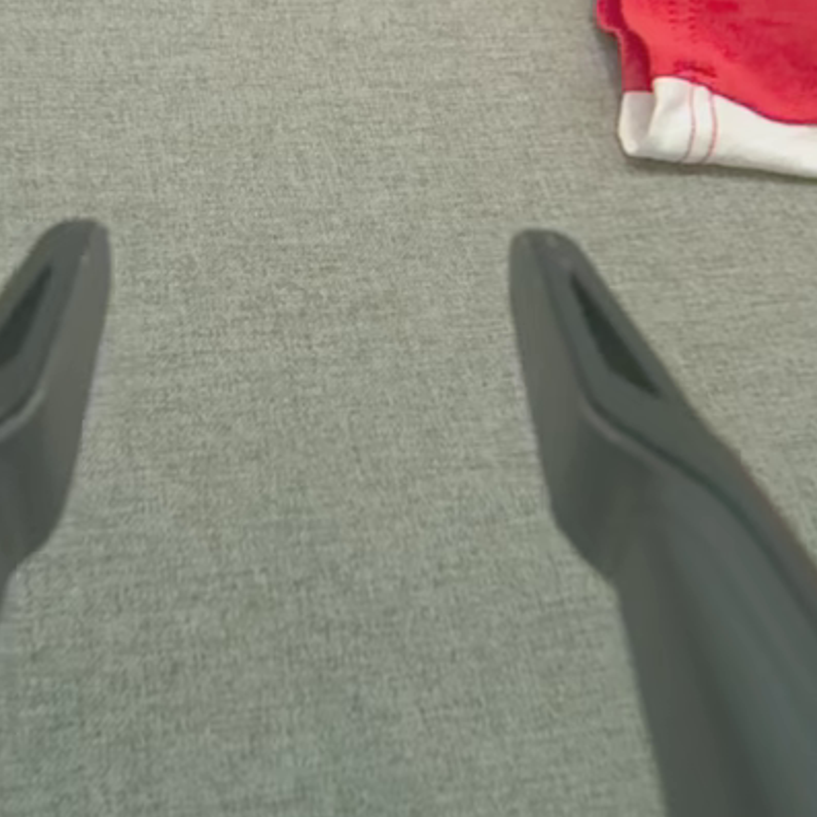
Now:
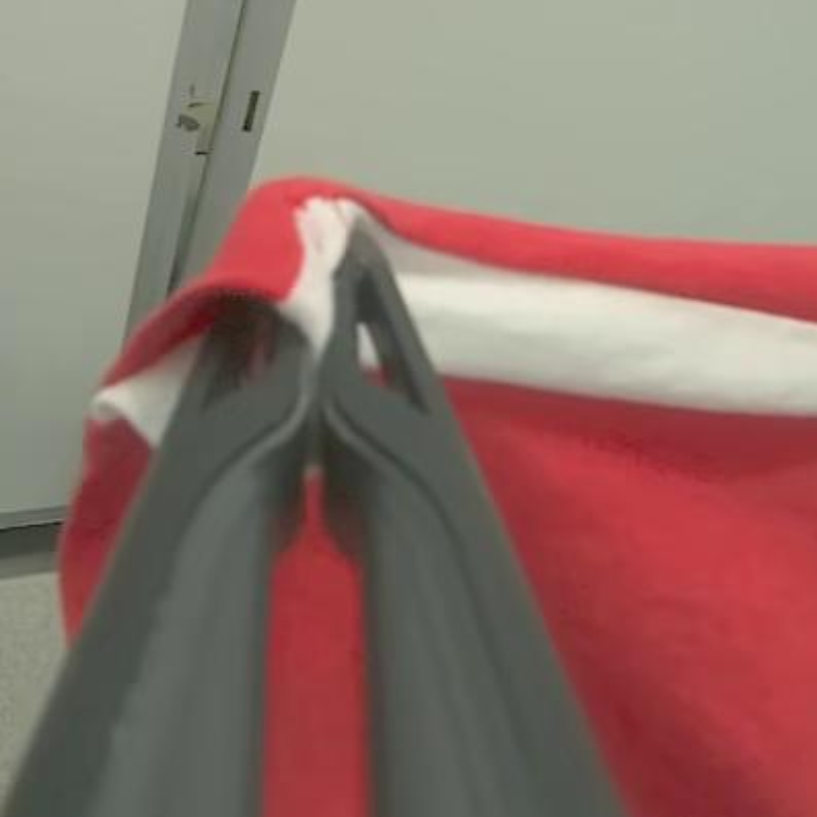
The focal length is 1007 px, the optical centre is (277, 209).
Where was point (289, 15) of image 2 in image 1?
out of view
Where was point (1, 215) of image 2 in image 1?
out of view
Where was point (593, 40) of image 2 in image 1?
out of view
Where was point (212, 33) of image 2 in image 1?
out of view
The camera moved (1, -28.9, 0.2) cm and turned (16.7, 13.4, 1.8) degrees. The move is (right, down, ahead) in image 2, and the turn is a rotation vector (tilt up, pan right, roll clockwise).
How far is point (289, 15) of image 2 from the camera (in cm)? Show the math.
Match in image 1: out of view, so can't triangulate
Depth by eye ≈ 74.7 cm
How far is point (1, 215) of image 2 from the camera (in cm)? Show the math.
Match in image 1: out of view, so can't triangulate
Depth by eye ≈ 74.3 cm
